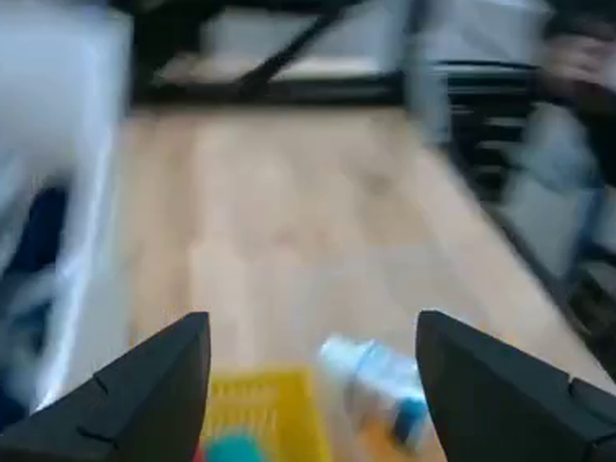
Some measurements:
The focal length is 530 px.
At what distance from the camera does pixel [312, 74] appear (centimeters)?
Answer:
80.6 cm
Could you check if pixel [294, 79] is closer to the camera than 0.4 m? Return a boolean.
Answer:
false
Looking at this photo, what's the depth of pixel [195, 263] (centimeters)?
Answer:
49.1 cm
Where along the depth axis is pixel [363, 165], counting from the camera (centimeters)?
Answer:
66.4 cm
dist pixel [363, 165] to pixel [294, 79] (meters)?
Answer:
0.209 m
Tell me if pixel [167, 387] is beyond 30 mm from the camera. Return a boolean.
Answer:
true
